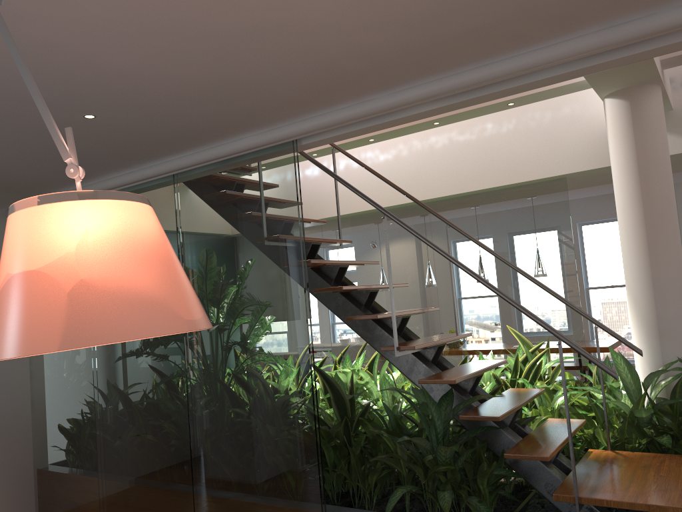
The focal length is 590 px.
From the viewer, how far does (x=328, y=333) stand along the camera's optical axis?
5.93 metres

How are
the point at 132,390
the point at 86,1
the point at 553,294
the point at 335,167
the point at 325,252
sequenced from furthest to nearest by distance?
the point at 325,252
the point at 335,167
the point at 132,390
the point at 553,294
the point at 86,1

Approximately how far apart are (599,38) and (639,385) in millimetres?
2105

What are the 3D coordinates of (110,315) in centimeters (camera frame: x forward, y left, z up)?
(85, 33, -8)

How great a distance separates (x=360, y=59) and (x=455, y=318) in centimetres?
188

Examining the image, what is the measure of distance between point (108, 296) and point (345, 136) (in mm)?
2291

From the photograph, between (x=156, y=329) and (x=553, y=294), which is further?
(x=553, y=294)

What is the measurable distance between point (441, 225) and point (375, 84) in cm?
287

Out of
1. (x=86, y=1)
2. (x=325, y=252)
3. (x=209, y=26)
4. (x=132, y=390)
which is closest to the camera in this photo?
(x=86, y=1)

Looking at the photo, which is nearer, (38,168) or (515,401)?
(515,401)

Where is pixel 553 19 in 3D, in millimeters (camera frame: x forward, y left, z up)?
(2062, -743, 824)

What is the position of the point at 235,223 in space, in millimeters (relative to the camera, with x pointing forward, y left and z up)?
(3279, 586, 179)

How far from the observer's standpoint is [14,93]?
7.56 feet

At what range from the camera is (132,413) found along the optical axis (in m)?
3.74

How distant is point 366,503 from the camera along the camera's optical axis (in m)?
3.05

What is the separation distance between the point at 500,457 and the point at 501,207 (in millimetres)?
2621

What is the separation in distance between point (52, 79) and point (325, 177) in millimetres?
3712

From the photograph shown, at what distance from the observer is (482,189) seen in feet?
16.2

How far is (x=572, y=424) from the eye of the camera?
3.12 m

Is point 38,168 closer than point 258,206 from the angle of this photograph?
No

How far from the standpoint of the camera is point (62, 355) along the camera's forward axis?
4247 millimetres

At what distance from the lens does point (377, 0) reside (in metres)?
1.83

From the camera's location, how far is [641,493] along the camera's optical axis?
247cm
